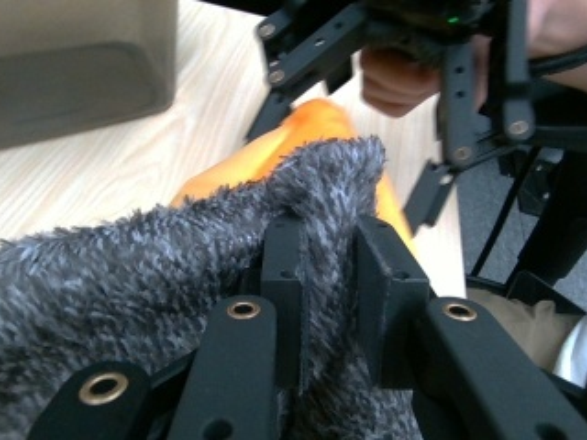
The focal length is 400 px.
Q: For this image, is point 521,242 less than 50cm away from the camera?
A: no
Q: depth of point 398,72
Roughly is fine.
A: The depth is 20cm.
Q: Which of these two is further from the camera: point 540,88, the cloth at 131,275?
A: The more distant is point 540,88.
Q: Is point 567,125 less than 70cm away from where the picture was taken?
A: yes
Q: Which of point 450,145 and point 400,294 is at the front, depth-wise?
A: Point 400,294, it seems.
